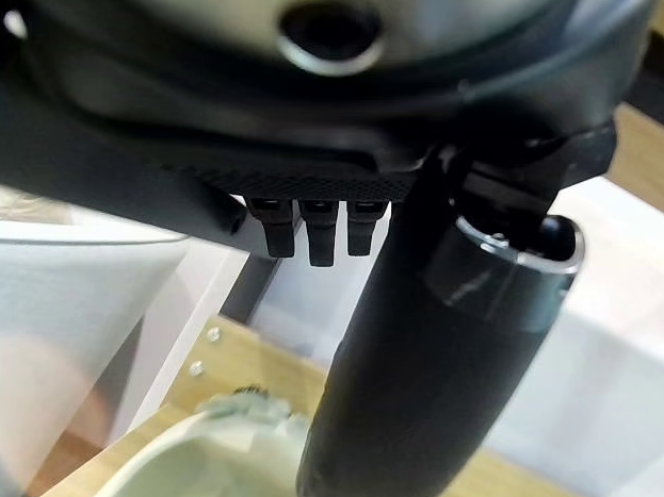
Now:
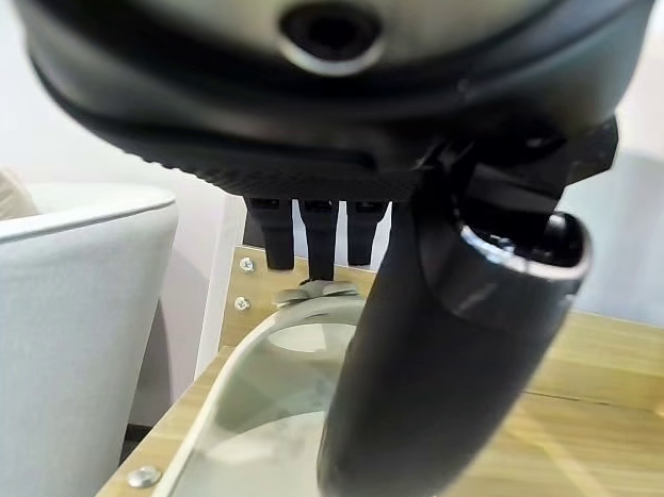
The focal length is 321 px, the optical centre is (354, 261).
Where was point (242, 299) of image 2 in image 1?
[199, 364]
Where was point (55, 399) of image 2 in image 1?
[5, 395]
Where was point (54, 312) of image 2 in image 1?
[38, 314]
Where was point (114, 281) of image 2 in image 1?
[103, 298]
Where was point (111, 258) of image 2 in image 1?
[108, 276]
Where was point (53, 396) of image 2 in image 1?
[4, 391]
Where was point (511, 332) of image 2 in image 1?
on the gripper
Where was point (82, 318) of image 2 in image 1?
[60, 325]
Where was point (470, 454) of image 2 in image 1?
on the gripper
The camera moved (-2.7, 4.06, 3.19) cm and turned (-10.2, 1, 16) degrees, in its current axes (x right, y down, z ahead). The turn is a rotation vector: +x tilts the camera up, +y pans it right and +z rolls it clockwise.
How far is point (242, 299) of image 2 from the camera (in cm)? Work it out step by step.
Match in image 1: (199, 364)
Lens distortion: small
Corrected for the turn = (199, 364) rotated by (10.2, -1, -16) degrees = (225, 342)
Shift in y = 342 - 299 = 43 px
Pixels from centre = 342 - 261 = 81 px
Depth = (focal length * move down - pixels from centre * move ahead) / shift = (321 * 4.06 - 81 * 3.19) / 43 = (1303.26 - 258.39) / 43 = 1044.87 / 43 = 24.3 cm
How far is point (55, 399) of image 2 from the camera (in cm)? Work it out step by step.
Match in image 1: (5, 395)
Lens distortion: too large to triangulate
Depth: about 36.1 cm
